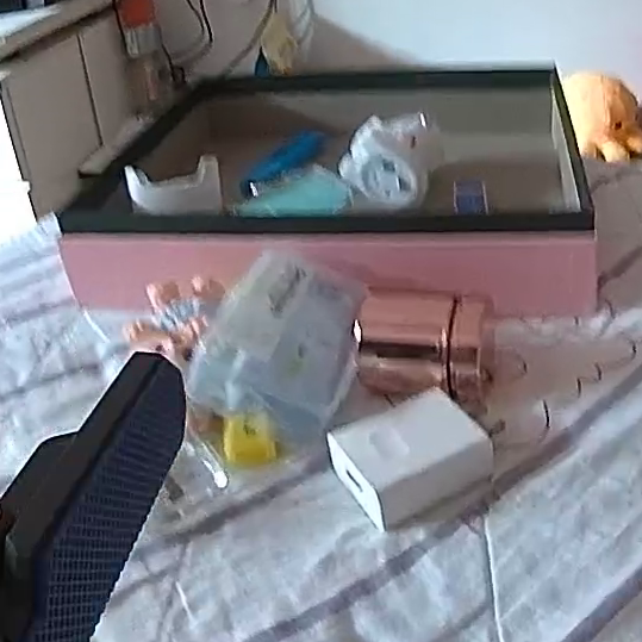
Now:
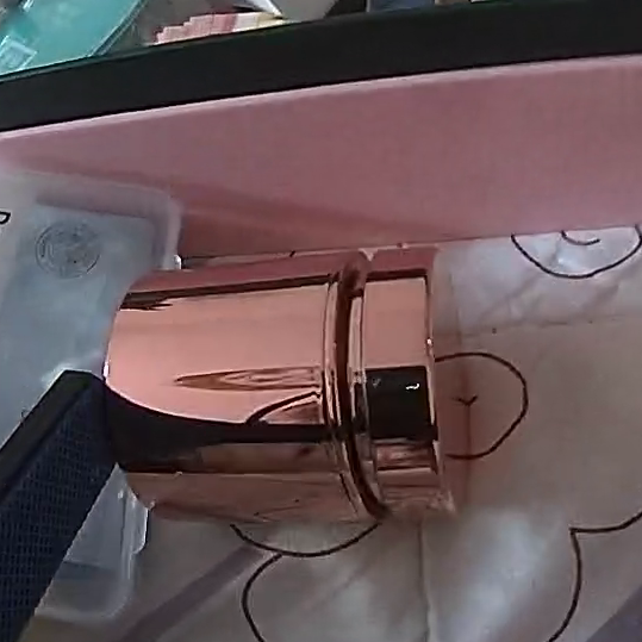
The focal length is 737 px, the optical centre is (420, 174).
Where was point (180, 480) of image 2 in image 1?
[395, 358]
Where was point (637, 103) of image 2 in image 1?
[575, 255]
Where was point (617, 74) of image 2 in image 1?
[567, 242]
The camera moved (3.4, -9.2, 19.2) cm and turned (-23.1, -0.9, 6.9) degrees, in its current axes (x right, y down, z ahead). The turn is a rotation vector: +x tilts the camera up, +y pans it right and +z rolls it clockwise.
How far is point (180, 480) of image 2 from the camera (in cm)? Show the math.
Match in image 1: (395, 358)
Lens distortion: too large to triangulate
Depth ≈ 10.3 cm
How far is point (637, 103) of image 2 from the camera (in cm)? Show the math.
Match in image 1: (575, 255)
Lens distortion: too large to triangulate
Depth ≈ 12.6 cm
